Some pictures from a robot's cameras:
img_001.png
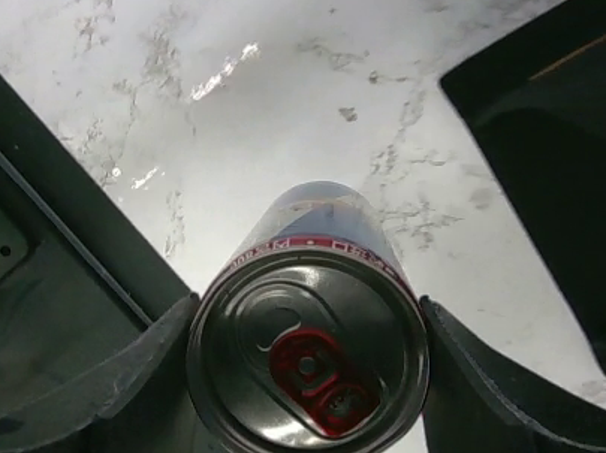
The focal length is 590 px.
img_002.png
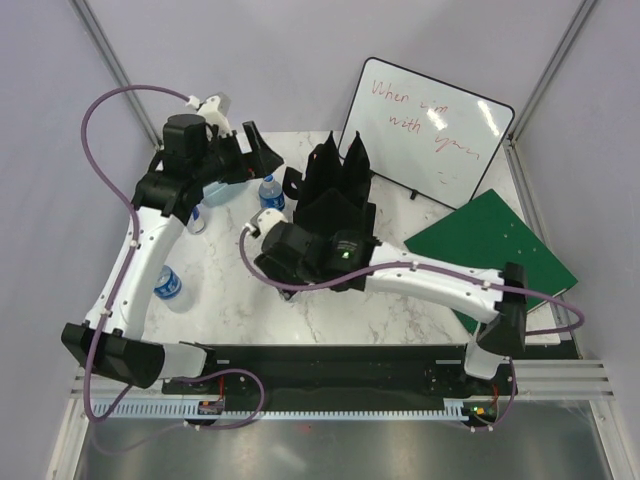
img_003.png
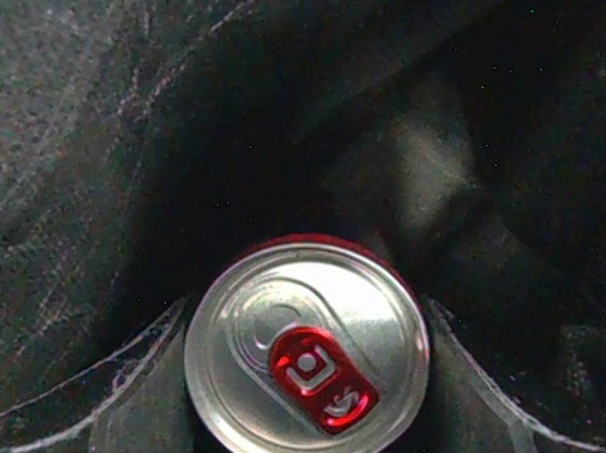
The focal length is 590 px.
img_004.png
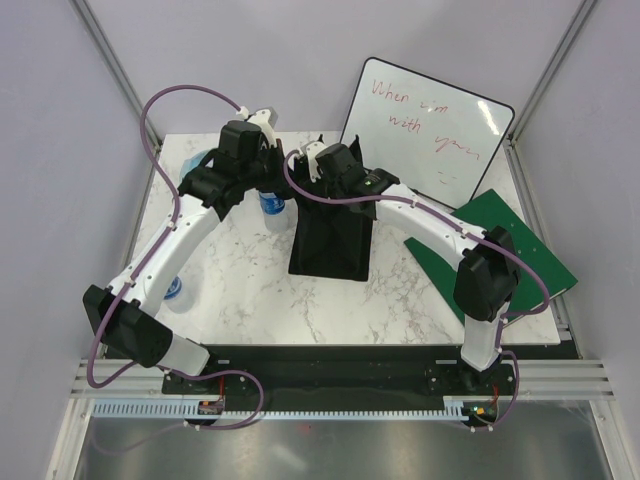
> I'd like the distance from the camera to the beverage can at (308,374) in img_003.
11.9 centimeters
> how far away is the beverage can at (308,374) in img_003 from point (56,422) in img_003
5.4 centimeters
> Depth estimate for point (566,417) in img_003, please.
7.4 centimeters
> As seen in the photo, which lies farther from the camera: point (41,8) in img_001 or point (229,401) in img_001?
point (41,8) in img_001
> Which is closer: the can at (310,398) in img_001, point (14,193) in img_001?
the can at (310,398) in img_001
